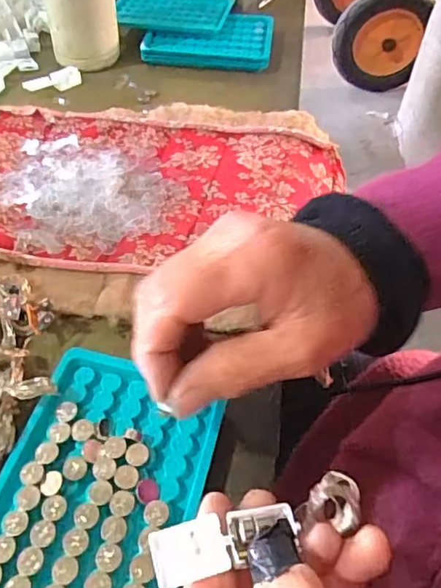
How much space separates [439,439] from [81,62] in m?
0.458

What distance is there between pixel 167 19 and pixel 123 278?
1.193 feet

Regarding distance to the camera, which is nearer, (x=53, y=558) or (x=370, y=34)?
(x=53, y=558)

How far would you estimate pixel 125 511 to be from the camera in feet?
0.848

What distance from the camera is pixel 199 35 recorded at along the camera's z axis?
1.846 feet

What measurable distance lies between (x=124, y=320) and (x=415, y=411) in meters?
0.218

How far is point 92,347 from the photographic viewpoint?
1.100ft

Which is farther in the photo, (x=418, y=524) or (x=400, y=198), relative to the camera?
(x=418, y=524)

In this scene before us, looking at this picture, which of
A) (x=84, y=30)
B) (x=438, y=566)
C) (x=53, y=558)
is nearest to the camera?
(x=53, y=558)

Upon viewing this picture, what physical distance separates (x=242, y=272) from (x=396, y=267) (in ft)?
0.258

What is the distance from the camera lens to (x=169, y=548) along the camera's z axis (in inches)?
8.33

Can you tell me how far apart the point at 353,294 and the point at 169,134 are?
27.1cm

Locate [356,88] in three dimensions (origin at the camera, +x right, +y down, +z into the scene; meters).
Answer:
(0.453, -0.686, 1.832)

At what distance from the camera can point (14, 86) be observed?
514mm

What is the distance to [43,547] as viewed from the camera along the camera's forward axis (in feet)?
0.809

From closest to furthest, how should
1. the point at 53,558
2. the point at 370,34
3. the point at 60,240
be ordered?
the point at 53,558
the point at 60,240
the point at 370,34

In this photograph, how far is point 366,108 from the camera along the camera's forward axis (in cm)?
179.9

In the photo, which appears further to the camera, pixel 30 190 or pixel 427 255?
pixel 30 190

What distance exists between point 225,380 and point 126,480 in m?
0.074

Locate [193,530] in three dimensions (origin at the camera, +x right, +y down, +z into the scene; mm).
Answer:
(-11, 89, 216)

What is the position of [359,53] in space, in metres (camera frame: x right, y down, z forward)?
(0.437, -0.757, 1.721)

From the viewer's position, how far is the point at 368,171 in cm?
156.4

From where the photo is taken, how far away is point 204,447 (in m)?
0.284
